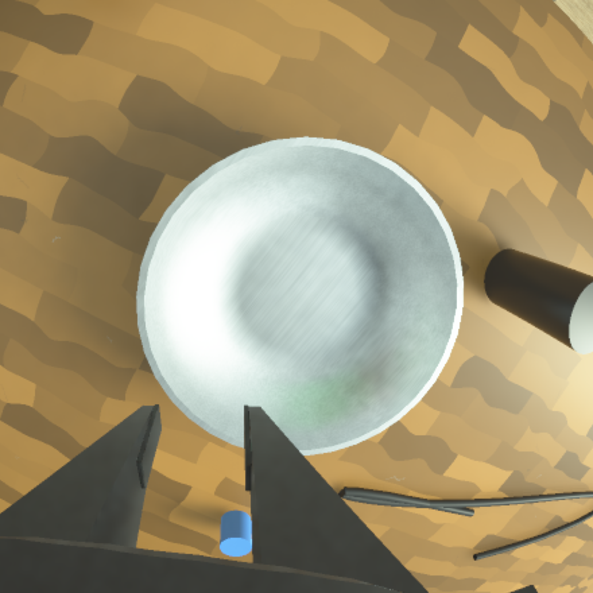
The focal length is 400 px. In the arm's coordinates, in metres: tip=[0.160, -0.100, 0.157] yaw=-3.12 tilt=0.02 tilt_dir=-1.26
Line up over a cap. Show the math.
Cap: pixel (236, 534)
Where the gripper would land: (213, 337)
Gap right in the image ≈ 0.011 m
Gap up in the image ≈ -0.114 m
Image right, in the arm's axes = (cos(yaw), sin(yaw)) = (cos(-3.12), sin(-3.12)) = (-1.000, -0.022)
Image up, in the arm's axes = (-sin(yaw), cos(yaw)) = (0.022, -1.000)
Move = gap right × image right + gap up × image up = 0.011 × (-1.000, -0.022) + (-0.114) × (0.022, -1.000) = (-0.014, 0.114) m
New position = tip + move = (0.160, -0.100) + (-0.014, 0.114) = (0.146, 0.014) m
Length of the move = √((-0.014)² + 0.114²) = 0.115 m
Lined up before the move (within 0.02 m)? 0.115 ≥ 0.02, so no
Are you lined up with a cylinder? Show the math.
Cylinder: pixel (551, 298)
Where the gripper would land: (213, 337)
Gap right in the image ≈ 0.135 m
Gap up in the image ≈ 0.033 m
Image right, in the arm's axes = (cos(yaw), sin(yaw)) = (cos(-3.12), sin(-3.12)) = (-1.000, -0.022)
Image up, in the arm's axes = (-sin(yaw), cos(yaw)) = (0.022, -1.000)
Move = gap right × image right + gap up × image up = 0.135 × (-1.000, -0.022) + 0.033 × (0.022, -1.000) = (-0.134, -0.036) m
New position = tip + move = (0.160, -0.100) + (-0.134, -0.036) = (0.026, -0.136) m
Length of the move = √((-0.134)² + (-0.036)²) = 0.139 m
Lined up (within 0.02 m)? 0.139 ≥ 0.02, so no
